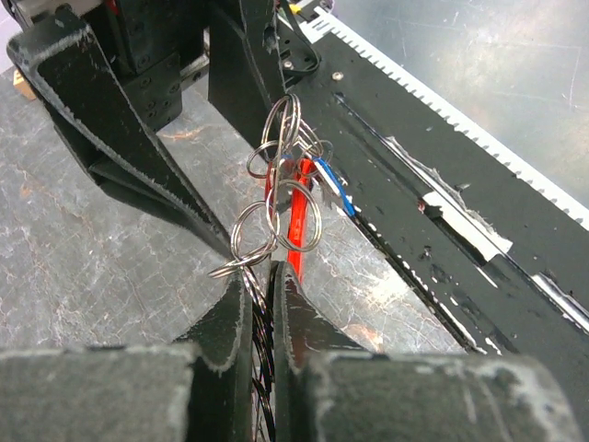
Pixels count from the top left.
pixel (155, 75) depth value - 0.169 meters
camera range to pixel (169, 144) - 0.421 meters
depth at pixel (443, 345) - 0.279 meters
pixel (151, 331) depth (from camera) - 0.329 meters
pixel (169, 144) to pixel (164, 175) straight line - 0.290 meters
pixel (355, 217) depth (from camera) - 0.334 meters
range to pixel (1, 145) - 0.489 meters
